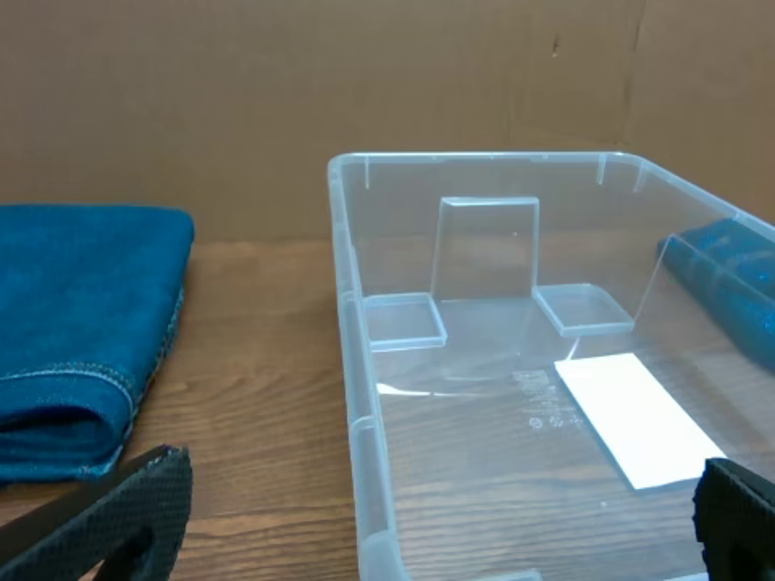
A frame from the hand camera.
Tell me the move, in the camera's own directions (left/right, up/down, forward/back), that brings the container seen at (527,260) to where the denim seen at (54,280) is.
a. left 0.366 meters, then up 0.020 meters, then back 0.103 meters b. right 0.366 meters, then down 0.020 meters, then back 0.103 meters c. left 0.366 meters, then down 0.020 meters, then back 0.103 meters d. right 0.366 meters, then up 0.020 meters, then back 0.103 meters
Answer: c.
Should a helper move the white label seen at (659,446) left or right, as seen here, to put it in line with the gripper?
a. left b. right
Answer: a.
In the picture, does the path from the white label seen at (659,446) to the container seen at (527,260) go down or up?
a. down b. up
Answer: b.
